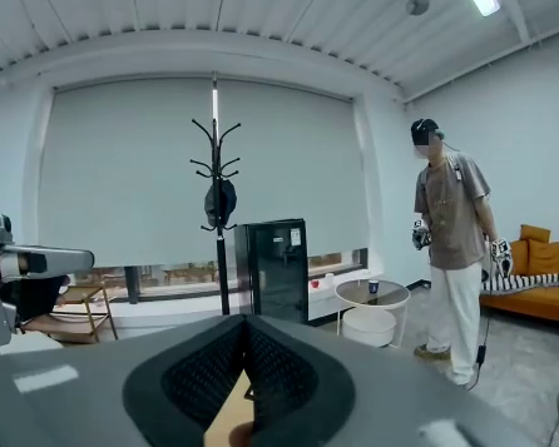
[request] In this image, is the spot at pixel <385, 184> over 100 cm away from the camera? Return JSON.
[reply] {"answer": true}
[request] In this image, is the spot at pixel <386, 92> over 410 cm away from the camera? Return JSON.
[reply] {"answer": false}
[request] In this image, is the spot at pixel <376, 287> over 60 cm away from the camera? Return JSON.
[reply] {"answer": true}
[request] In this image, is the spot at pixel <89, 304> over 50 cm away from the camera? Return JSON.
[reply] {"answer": true}
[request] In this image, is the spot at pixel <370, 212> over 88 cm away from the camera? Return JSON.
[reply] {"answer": true}
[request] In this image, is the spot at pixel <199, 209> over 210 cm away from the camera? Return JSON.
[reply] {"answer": false}
